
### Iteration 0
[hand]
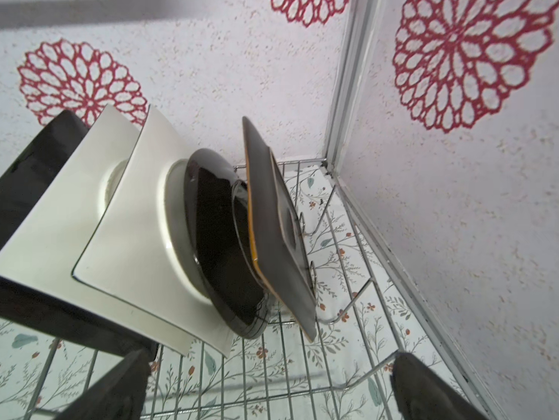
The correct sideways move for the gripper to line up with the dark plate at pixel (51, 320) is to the left.
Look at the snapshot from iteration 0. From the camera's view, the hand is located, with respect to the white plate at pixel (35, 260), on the right.

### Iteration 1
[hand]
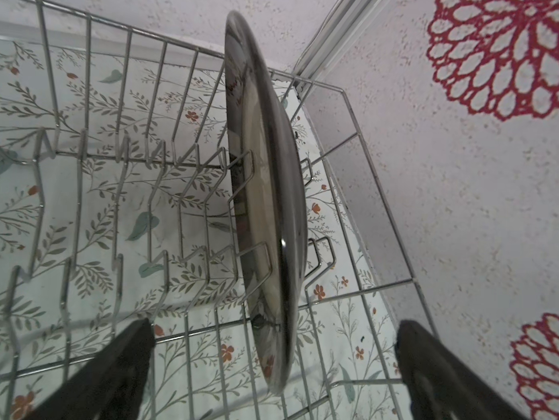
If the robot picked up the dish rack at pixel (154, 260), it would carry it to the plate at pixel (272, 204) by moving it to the right in the frame.
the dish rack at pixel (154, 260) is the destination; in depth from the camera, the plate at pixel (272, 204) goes farther
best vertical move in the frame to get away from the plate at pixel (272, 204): down
